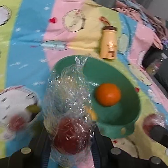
[INFO] the orange @ (x=108, y=94) measured width: 67 mm
[INFO] far object the yellow bottle @ (x=109, y=42) vs the green bowl @ (x=127, y=98): The yellow bottle
